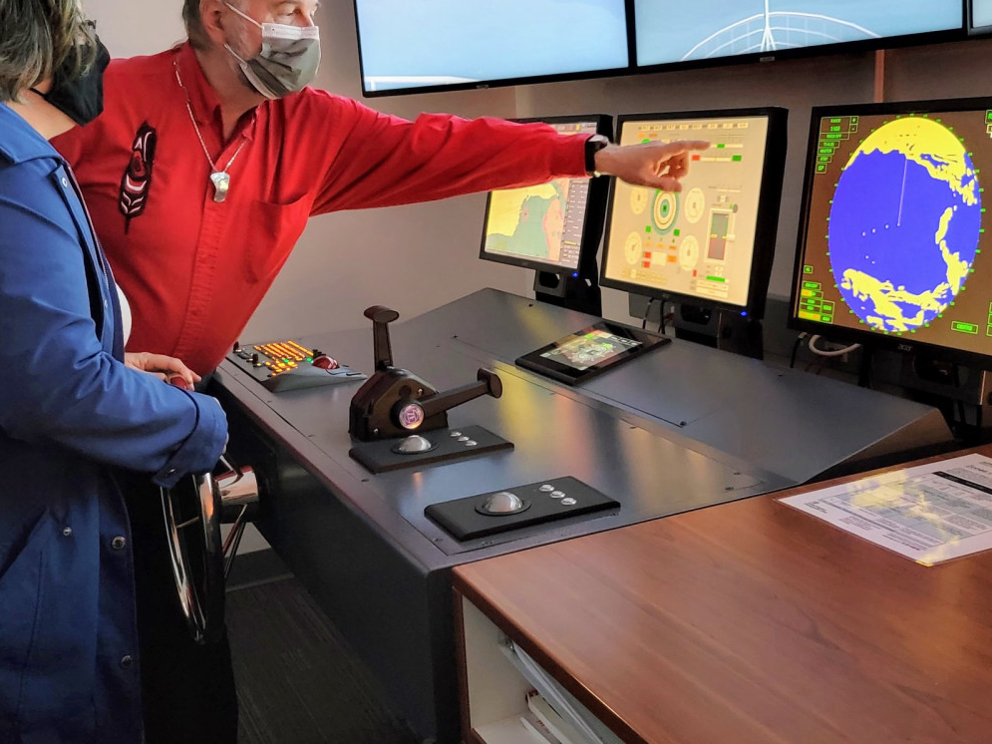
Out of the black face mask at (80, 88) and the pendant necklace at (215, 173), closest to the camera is the black face mask.
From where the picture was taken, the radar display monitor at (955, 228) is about 2.0 m away.
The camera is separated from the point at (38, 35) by 1.8 m.
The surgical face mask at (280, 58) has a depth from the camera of 2.4 m.
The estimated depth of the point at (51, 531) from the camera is 1.8 m.
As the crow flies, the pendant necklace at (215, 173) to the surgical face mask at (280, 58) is 0.2 m.
